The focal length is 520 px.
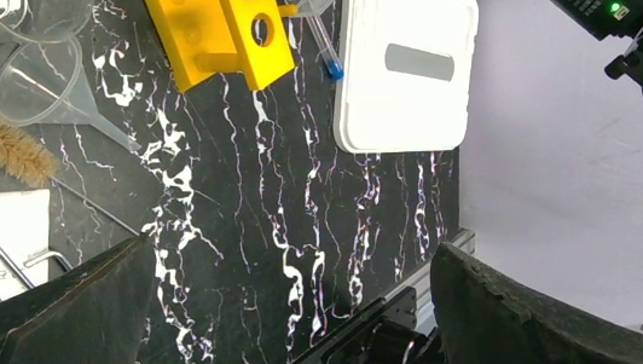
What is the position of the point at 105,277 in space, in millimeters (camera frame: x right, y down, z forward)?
(-46, 20, 110)

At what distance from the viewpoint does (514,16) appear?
721 millimetres

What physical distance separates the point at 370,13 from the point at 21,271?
0.410 m

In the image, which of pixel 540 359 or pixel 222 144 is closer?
pixel 540 359

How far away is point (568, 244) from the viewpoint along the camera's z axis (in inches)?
30.76

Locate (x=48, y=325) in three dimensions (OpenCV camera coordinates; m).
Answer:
(-0.045, 0.024, 0.084)

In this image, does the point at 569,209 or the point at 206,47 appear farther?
the point at 569,209

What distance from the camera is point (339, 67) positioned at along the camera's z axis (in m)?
0.540

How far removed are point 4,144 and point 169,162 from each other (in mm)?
130

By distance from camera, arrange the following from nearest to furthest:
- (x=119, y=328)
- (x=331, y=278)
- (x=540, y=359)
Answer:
(x=540, y=359), (x=119, y=328), (x=331, y=278)

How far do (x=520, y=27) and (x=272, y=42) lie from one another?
1.617 ft

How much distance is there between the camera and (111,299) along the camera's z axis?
4.44 inches

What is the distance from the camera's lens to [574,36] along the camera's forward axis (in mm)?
684

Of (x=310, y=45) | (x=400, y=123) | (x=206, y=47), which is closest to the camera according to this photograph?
(x=206, y=47)

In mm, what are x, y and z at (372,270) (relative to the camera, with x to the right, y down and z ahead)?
(64, 111, 665)

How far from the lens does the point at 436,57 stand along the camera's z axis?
0.675m

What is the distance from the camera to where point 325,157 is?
55.7 cm

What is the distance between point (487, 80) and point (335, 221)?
35.1 cm

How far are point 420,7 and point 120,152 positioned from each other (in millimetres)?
409

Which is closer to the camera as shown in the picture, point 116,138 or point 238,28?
point 238,28

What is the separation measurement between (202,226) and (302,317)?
18.6cm

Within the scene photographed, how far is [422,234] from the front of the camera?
75.1 cm

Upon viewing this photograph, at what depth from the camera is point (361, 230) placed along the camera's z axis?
0.631 m
